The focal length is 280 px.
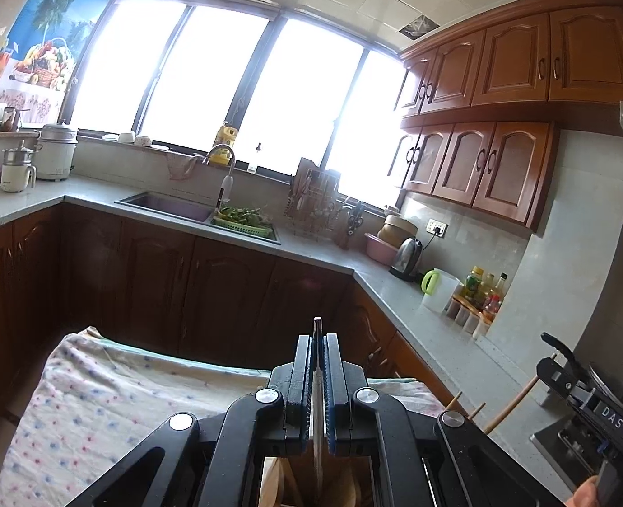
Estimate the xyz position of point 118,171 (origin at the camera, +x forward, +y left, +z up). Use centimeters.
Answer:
(136.6, 118.1, 52.8)

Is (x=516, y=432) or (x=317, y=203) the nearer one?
(x=516, y=432)

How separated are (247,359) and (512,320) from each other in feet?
3.936

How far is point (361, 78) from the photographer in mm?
1707

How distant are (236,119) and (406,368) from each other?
1.671 meters

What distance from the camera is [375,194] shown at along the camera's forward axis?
1959 mm

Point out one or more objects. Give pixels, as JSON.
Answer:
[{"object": "thin silver metal utensil", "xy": [317, 431]}]

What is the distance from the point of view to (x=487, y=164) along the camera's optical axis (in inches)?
36.99

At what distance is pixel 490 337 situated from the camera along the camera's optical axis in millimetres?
809

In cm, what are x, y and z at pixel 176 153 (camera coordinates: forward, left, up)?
(142.8, 78.6, 59.4)

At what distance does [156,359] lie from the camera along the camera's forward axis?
1.310 ft

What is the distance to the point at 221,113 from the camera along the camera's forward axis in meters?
1.597

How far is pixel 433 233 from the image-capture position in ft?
5.243

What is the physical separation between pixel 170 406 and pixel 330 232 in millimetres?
1375

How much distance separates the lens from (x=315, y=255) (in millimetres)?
1271

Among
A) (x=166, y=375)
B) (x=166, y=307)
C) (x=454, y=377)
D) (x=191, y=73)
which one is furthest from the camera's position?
(x=191, y=73)

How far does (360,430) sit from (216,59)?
206.2 centimetres

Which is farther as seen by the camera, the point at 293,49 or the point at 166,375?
the point at 293,49
